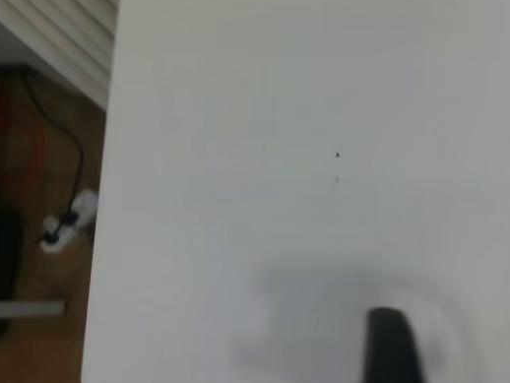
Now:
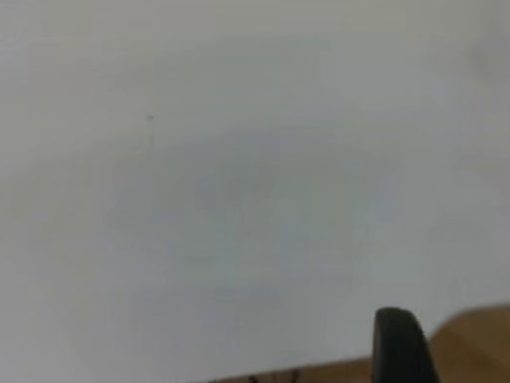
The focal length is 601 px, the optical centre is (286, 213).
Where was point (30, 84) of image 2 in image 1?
[229, 107]
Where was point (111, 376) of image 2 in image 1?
out of view
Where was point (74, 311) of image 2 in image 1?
[244, 345]
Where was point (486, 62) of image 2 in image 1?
out of view
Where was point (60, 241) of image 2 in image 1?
[240, 275]
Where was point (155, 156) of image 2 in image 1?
[340, 205]
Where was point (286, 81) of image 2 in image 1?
[494, 145]
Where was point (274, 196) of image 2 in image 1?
[457, 273]
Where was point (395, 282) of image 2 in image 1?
out of view
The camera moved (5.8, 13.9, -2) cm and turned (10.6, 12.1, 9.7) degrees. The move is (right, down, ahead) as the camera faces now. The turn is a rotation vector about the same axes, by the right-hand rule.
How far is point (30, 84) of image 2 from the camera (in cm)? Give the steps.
In image 1: (229, 107)
Lens distortion: small
With the camera's turn undone = (229, 107) rotated by (-10.6, -12.1, -9.7) degrees = (90, 239)
Shift in y = 239 - 84 = 155 px
Pixels from centre = 239 - 213 = 26 px
Depth = (focal length * move down - pixels from centre * move ahead) / shift = (601 * 13.9 - 26 * (-2)) / 155 = (8353.9 - (-52)) / 155 = 8405.9 / 155 = 54.2 cm
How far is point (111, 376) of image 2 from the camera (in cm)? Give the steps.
In image 1: out of view, so can't triangulate
Depth by eye ≈ 47.6 cm
